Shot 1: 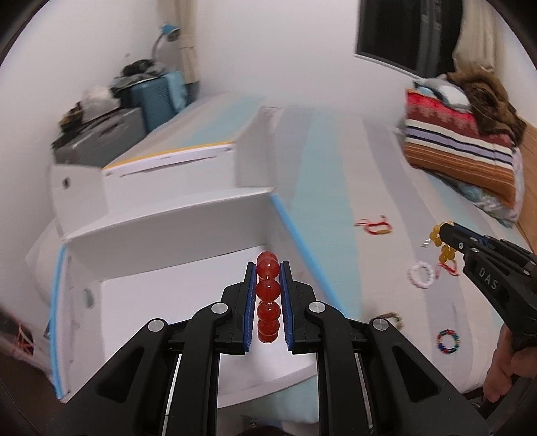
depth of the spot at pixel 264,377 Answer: 21.4 centimeters
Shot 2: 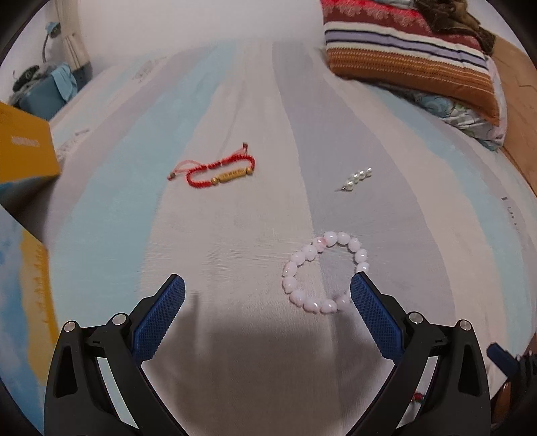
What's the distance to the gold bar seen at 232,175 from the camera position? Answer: 20.9 centimeters
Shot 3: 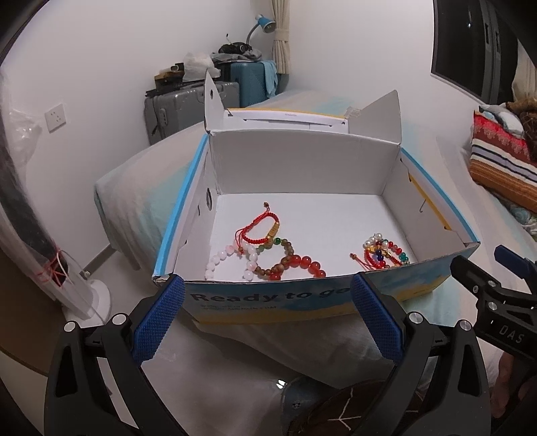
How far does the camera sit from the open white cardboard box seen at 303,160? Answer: 32.0 centimeters
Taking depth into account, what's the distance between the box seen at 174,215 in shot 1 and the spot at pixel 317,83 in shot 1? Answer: 116.1 centimeters
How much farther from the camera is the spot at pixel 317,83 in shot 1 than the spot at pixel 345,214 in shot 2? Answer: 80.2 centimeters
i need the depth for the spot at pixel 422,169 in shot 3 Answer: 24.6 centimeters
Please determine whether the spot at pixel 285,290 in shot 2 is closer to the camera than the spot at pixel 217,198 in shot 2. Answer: yep
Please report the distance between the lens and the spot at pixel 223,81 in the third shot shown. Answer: 94.4 centimeters
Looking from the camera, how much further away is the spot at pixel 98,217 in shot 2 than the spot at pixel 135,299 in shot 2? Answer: 4.4 centimeters
